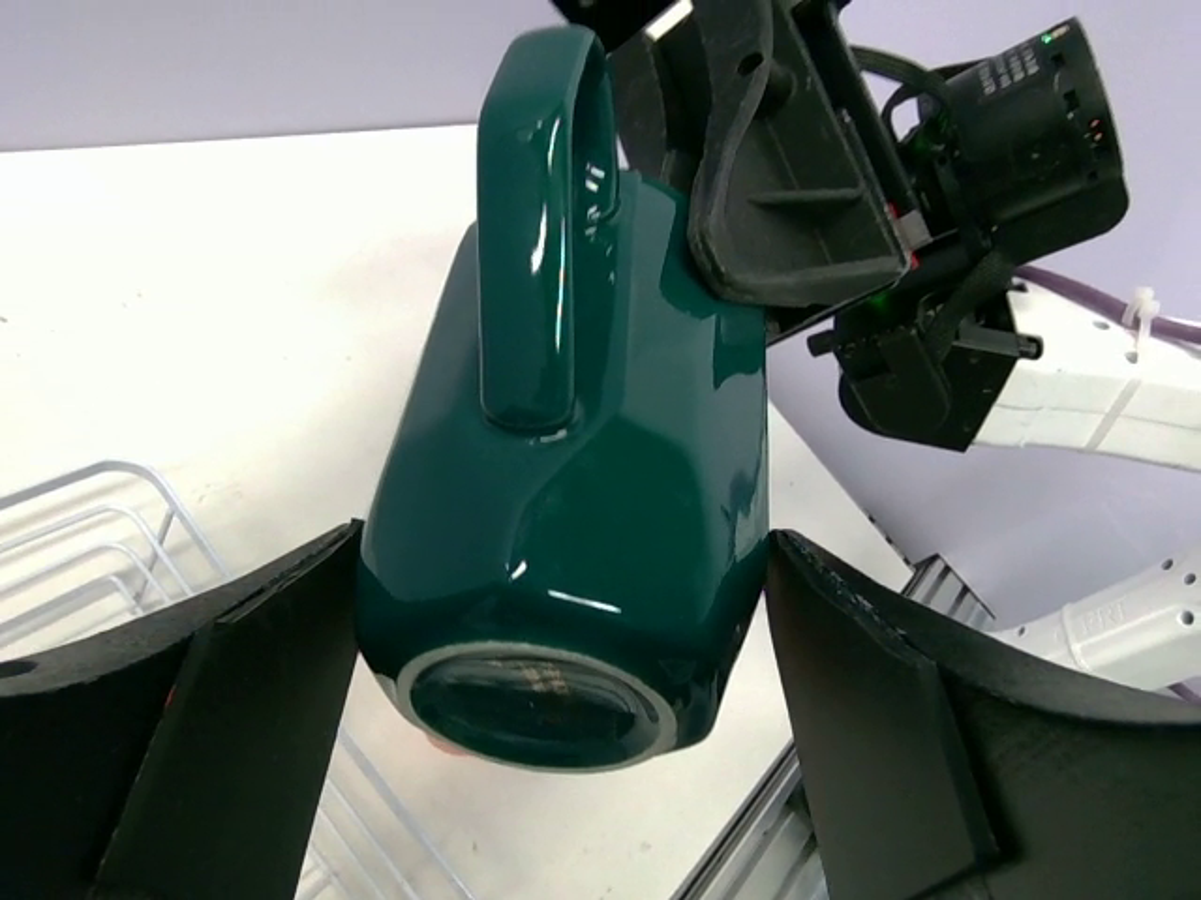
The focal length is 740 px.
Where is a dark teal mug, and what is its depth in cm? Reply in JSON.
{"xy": [565, 554], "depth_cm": 10.7}
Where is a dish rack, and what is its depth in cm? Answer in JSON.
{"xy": [102, 544], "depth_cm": 41.7}
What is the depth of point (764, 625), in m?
0.644
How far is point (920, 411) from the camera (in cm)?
30.5
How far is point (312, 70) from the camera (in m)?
0.640
